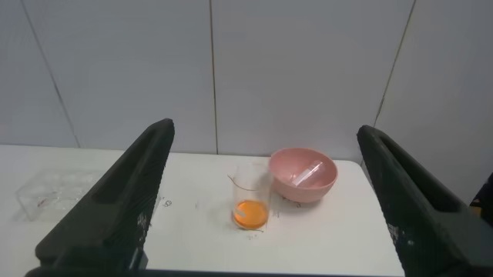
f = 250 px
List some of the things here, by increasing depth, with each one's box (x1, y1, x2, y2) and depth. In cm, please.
- clear plastic cup: [228, 163, 272, 229]; 59.4 cm
- pink bowl: [269, 148, 337, 202]; 60.0 cm

